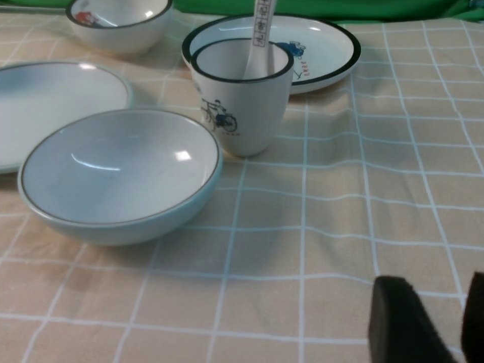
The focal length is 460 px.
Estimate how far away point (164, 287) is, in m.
0.279
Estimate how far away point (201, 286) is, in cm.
27.9
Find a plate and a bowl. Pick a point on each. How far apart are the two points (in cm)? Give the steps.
Plate: at (4, 108), depth ≈ 42.2 cm
Bowl: at (118, 175), depth ≈ 35.3 cm
Offset across the image ≈ 14.2 cm
Depth offset = 42.2 - 35.3 = 6.9 cm
Distance = √(offset across the image² + depth offset²) = √(14.2² + 6.9²) = 15.8 cm
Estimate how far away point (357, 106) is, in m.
0.438
